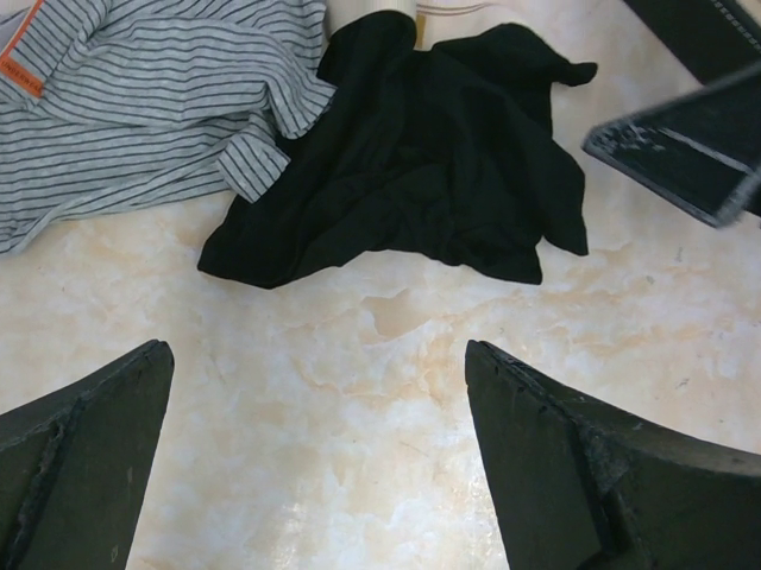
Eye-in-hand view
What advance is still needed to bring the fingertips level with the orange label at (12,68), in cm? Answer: 20.1cm
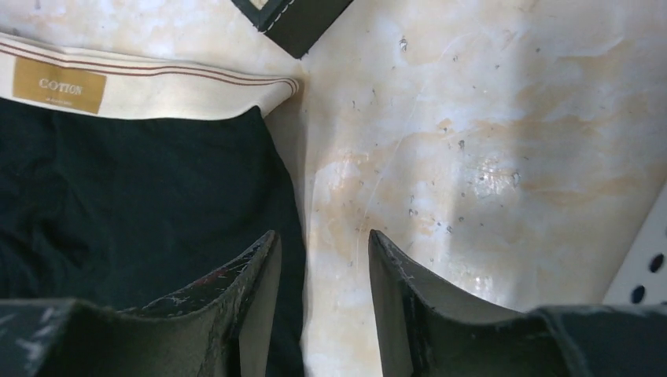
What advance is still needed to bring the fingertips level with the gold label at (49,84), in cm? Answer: 9.8cm
